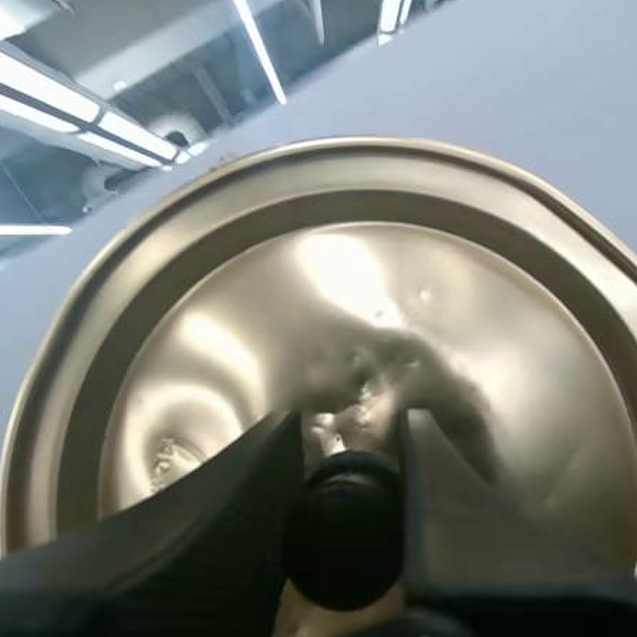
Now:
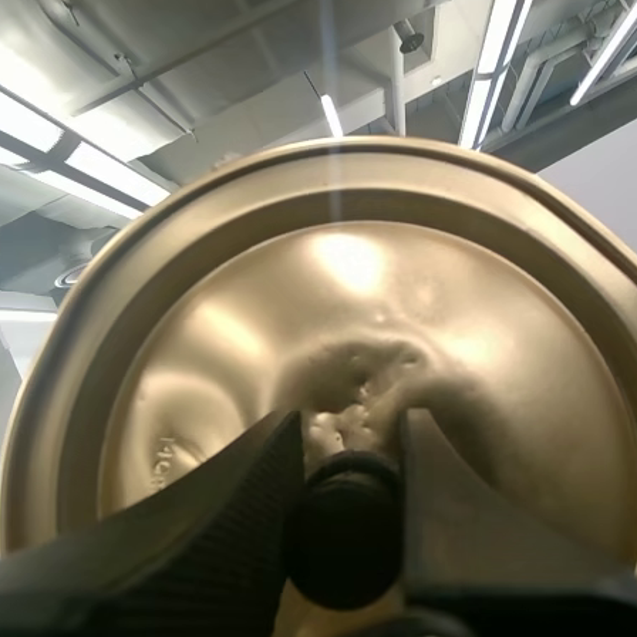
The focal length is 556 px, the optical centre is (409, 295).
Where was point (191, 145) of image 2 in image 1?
[72, 24]
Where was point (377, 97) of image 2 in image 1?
out of view
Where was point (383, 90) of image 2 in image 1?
out of view
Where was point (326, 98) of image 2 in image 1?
out of view
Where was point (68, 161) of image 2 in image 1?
out of view
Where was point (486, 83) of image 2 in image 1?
out of view
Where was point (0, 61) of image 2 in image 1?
out of view
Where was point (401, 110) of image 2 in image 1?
out of view
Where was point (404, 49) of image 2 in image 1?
out of view
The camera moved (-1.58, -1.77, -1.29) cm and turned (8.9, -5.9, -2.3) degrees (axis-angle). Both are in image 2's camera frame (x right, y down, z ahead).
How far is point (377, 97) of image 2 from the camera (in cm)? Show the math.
Match in image 1: out of view, so can't triangulate
Depth ≈ 56.5 cm
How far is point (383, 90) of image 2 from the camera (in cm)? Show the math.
Match in image 1: out of view, so can't triangulate
Depth ≈ 56.3 cm
